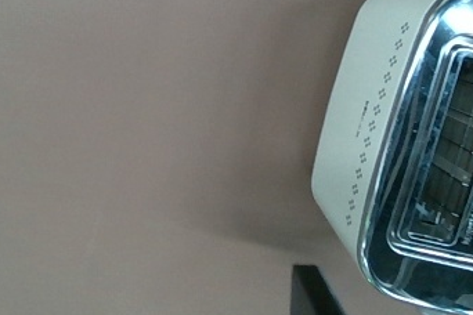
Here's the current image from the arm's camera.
Horizontal alignment with the toaster located at <469, 116> requires moving which way, left or right?
A) right
B) left

A

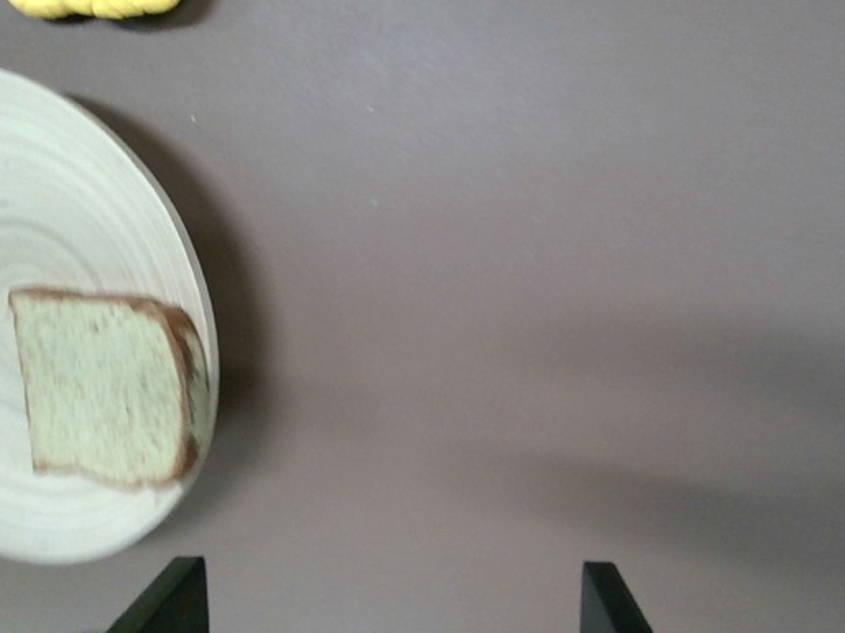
Horizontal alignment with the plate located at <30, 196> requires moving which way, left or right?
A) right
B) left

B

